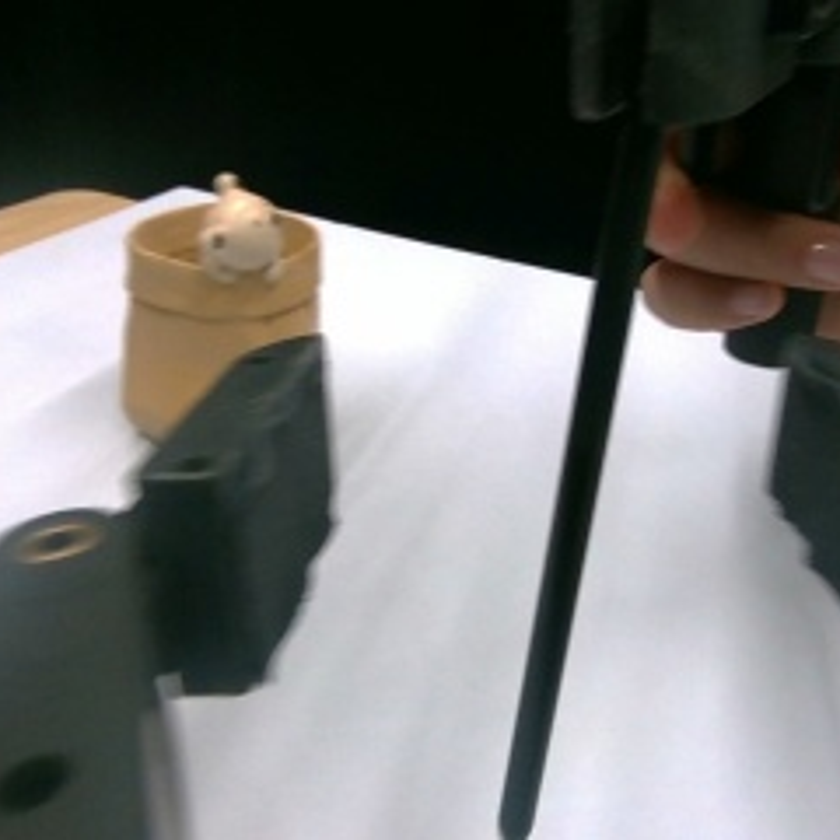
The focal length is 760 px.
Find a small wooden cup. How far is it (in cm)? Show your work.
Location: (197, 323)
Edges: (128, 322), (317, 328)
Span in pixels = √((317 - 128)² + (328 - 322)²) = 189 px
Actual span ≈ 6.9 cm
Distance from the camera = focal length · actual span / span in pixels = 760 · 6.9 / 189 = 27.7 cm
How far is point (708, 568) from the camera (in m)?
0.29
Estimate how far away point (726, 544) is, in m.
0.30
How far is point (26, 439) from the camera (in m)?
0.30
